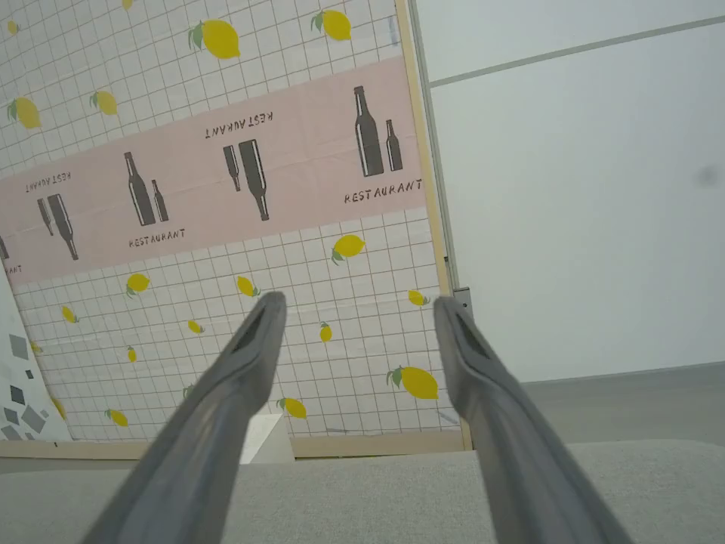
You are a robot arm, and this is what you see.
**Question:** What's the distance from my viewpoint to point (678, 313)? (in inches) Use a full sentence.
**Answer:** The estimated depth of point (678, 313) from the camera is 36.5 in.

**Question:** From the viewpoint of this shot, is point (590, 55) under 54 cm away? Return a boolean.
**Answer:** false

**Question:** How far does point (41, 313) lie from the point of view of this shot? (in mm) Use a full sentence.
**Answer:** Looking through the camera, point (41, 313) is about 1056 mm away.

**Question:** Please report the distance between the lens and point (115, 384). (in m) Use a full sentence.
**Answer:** Relative to the camera, point (115, 384) sits at a depth of 1.066 m.

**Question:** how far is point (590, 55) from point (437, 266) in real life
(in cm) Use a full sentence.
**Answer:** The distance from point (437, 266) to point (590, 55) is 59.3 cm.

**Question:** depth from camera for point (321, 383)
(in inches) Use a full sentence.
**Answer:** Relative to the camera, point (321, 383) sits at a depth of 37.0 in.

